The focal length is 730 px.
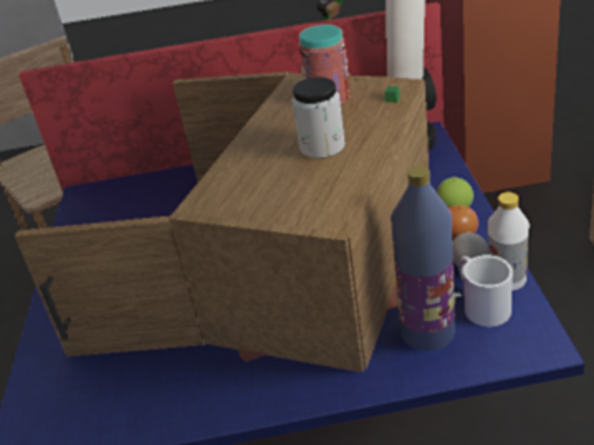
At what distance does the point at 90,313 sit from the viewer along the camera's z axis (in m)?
1.21

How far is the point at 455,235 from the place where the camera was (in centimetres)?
133.5

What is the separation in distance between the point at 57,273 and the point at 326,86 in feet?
1.67

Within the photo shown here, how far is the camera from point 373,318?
1.16 metres

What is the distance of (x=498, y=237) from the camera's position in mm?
1185

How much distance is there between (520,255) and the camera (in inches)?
47.32

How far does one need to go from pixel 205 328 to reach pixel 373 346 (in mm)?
275

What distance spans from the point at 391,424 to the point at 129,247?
4.333 ft

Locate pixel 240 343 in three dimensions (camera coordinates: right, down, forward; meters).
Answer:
(-0.091, 0.195, 1.214)

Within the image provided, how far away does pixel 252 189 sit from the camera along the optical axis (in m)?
1.13

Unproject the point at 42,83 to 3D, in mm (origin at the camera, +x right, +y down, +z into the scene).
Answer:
(-547, -300, 1571)

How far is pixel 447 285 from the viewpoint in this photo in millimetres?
1099

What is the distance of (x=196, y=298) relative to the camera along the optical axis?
1.19m

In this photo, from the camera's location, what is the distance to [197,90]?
4.880 feet

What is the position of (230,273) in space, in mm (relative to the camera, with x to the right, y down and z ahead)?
(-99, 76, 1119)

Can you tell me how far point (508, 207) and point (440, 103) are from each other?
23.76 inches
